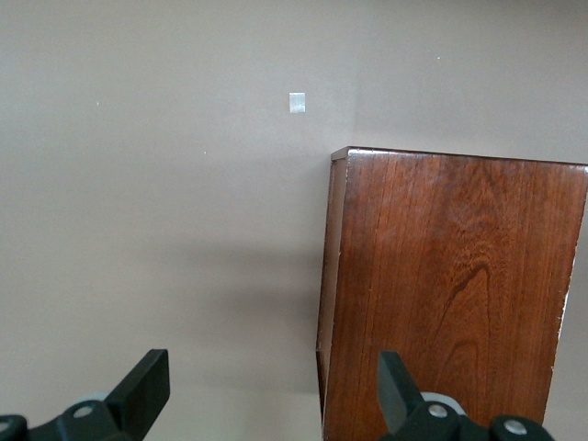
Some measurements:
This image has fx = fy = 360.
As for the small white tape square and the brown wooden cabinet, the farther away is the small white tape square.
